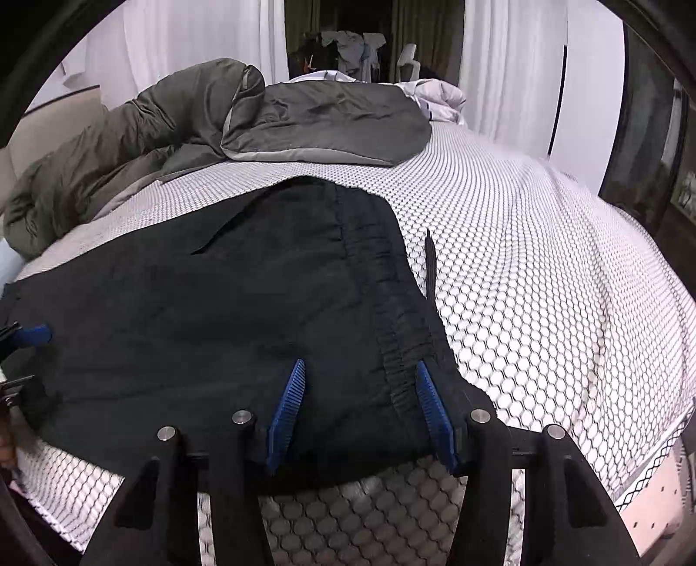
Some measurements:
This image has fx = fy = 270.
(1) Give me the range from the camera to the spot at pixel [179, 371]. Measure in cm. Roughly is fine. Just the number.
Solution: 15
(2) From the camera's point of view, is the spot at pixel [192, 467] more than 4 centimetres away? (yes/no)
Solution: yes
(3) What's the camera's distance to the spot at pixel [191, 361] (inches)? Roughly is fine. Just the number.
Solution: 6
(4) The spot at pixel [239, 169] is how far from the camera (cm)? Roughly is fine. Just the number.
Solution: 51
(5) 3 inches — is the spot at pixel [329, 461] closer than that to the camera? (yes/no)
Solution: no
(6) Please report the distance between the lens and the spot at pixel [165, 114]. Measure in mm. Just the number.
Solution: 525
